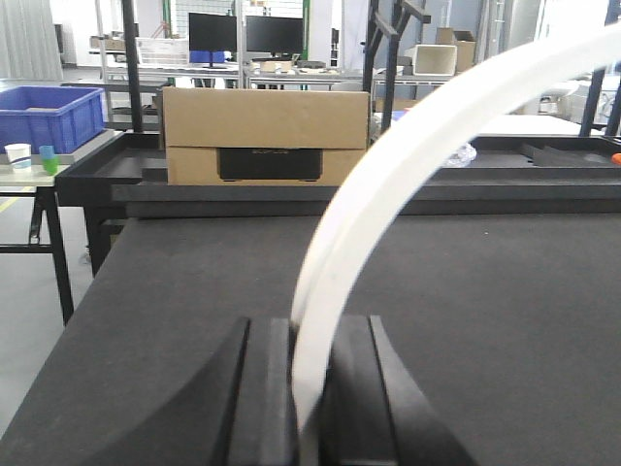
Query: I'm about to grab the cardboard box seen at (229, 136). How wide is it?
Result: 20.5 cm
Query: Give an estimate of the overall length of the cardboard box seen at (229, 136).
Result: 43.7 cm
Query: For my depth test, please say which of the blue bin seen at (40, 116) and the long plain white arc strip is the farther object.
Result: The blue bin
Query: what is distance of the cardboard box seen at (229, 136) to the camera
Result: 103.2 cm
